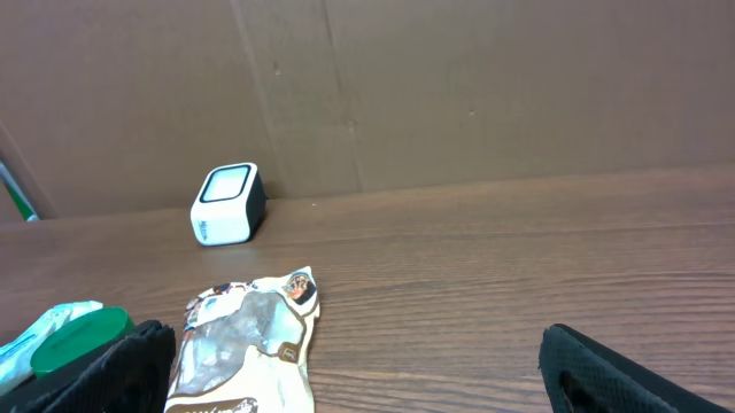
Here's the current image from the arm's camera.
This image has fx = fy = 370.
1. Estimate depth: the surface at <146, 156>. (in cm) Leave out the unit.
74.4
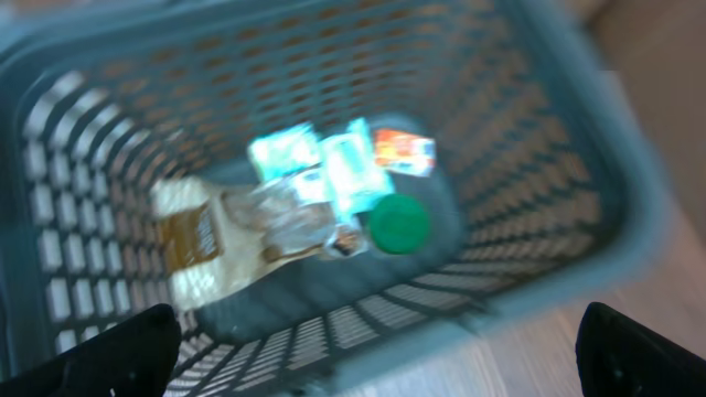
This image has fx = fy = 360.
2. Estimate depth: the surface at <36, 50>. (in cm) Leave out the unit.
24.4
